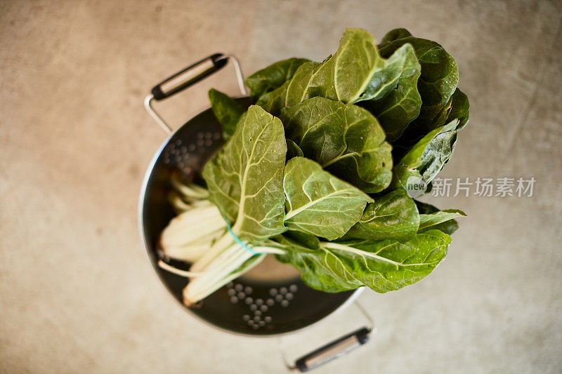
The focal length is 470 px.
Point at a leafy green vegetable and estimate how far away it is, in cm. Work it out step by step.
Position in the image: (329, 170)
Edges: (175, 273), (457, 79)
Size in pixels = sqrt((457 - 175)**2 + (273 - 79)**2) = 342 px
Physical size ~ 29.2 cm
Distance = focal length * physical size / size in pixels = 470 * 29.2 / 342 = 40.1 cm
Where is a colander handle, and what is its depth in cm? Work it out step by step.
Position in the image: (190, 81)
Edges: (145, 107), (235, 57)
Size in pixels = sqrt((235 - 145)**2 + (107 - 57)**2) = 103 px
Physical size ~ 11.7 cm
Distance = focal length * physical size / size in pixels = 470 * 11.7 / 103 = 53.4 cm
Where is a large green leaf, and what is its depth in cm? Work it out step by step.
Position in the image: (368, 262)
Edges: (281, 259), (445, 254)
Size in pixels = sqrt((445 - 281)**2 + (259 - 254)**2) = 164 px
Physical size ~ 14.9 cm
Distance = focal length * physical size / size in pixels = 470 * 14.9 / 164 = 42.7 cm
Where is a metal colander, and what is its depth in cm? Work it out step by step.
Position in the image: (244, 291)
Edges: (154, 89), (274, 333)
Size in pixels = sqrt((274 - 154)**2 + (333 - 89)**2) = 272 px
Physical size ~ 32.8 cm
Distance = focal length * physical size / size in pixels = 470 * 32.8 / 272 = 56.7 cm
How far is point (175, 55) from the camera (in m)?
0.627
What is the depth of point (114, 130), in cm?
62.1
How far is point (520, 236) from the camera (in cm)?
66.9
